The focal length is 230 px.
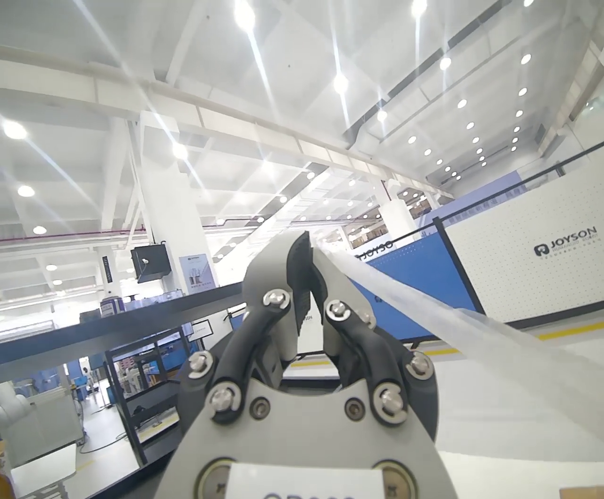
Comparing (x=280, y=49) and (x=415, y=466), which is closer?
(x=415, y=466)

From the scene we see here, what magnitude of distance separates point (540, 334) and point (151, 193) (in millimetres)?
5737

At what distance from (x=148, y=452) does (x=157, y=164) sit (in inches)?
192.86

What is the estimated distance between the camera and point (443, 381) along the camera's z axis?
5.342 ft

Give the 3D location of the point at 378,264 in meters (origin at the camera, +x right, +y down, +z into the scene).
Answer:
(0.771, 0.160, 2.490)

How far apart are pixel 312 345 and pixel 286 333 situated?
133.26 inches

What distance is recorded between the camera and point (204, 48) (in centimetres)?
471.3

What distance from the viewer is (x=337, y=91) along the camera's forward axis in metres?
6.546

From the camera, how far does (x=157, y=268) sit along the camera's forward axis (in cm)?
391.4

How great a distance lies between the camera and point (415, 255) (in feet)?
7.288

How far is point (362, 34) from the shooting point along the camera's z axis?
5267 millimetres

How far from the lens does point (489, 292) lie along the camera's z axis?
186.4cm

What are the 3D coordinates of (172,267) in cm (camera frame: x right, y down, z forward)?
(-244.0, 32.1, 399.3)

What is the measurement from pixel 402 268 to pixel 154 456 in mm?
2434

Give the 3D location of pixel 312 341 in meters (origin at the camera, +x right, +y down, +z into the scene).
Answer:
(0.057, 1.308, 3.194)

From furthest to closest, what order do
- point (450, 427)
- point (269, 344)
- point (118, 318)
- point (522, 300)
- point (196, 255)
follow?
1. point (196, 255)
2. point (522, 300)
3. point (450, 427)
4. point (118, 318)
5. point (269, 344)

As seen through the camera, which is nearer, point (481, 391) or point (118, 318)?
point (118, 318)

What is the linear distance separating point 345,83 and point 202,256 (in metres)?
6.167

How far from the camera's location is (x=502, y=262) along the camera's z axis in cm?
178.0

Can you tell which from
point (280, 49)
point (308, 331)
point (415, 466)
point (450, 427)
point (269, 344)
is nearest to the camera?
point (415, 466)

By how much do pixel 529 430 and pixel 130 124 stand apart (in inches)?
271.10

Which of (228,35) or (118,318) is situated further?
(228,35)

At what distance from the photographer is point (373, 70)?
6.240 meters
